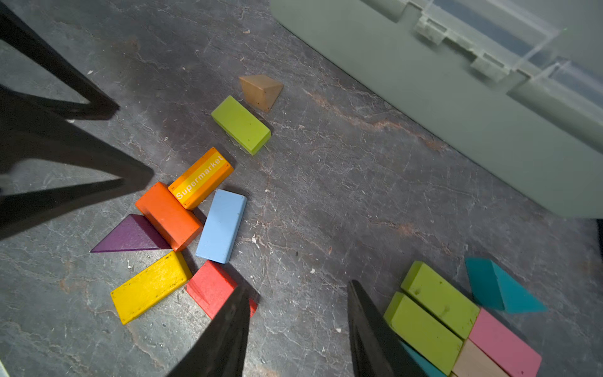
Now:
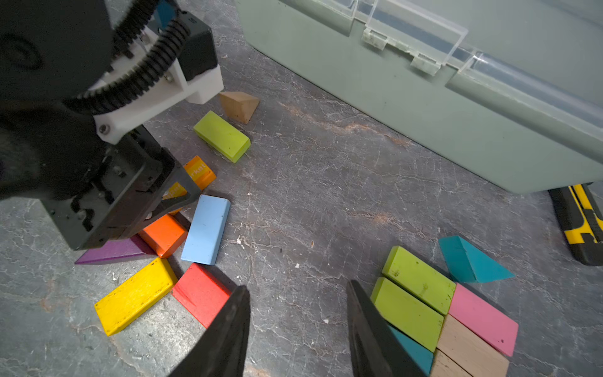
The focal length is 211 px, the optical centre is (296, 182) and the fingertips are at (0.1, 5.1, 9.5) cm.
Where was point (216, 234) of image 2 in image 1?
[232, 232]
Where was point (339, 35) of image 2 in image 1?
[385, 20]
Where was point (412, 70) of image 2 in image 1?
[469, 71]
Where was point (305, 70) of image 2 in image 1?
[337, 55]
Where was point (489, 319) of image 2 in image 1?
[510, 349]
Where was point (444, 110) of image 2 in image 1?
[497, 120]
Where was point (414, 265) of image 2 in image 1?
[437, 284]
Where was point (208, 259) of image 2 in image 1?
[222, 256]
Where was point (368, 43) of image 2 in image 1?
[421, 34]
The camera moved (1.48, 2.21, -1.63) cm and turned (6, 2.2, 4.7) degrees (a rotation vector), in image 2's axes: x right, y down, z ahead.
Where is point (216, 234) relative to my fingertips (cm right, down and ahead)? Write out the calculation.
Same point in image 1: (232, 232)
Lens distortion: small
Corrected for the turn = (232, 232) rotated by (-6, -2.2, -4.7) degrees = (226, 263)
Disparity in y = 263 - 234 = 29 px
Pixels from centre = 263 - 182 = 81 px
Depth = (focal length · move down - pixels from centre · move ahead) / disparity = (211 · 2.21 - 81 · (-1.63)) / 29 = (466.31 - (-132.03)) / 29 = 598.34 / 29 = 20.6 cm
Right of the camera ≈ -7.8 cm
Down from the camera ≈ 4.7 cm
Offset = (right, down, depth) - fingertips = (-7.8, 4.7, 20.6) - (0.1, 5.1, 9.5) = (-7.9, -0.4, 11.1) cm
Is that point where the fingertips would close? no
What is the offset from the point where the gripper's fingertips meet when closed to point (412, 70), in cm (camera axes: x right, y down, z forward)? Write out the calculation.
Same point in image 1: (469, 71)
Lens distortion: small
Corrected for the turn = (469, 71) rotated by (-6, -2.2, -4.7) degrees = (440, 88)
Disparity in x = 440 - 412 = 28 px
Pixels from centre = 440 - 296 = 144 px
Depth = (focal length · move right - pixels from centre · move ahead) / disparity = (211 · 1.48 - 144 · (-1.63)) / 28 = (312.28 - (-234.72)) / 28 = 547 / 28 = 19.5 cm
Right of the camera ≈ 10.7 cm
Down from the camera ≈ -9.6 cm
Offset = (right, down, depth) - fingertips = (10.7, -9.6, 19.5) - (0.1, 5.1, 9.5) = (10.6, -14.7, 10.0) cm
Is that point where the fingertips would close? no
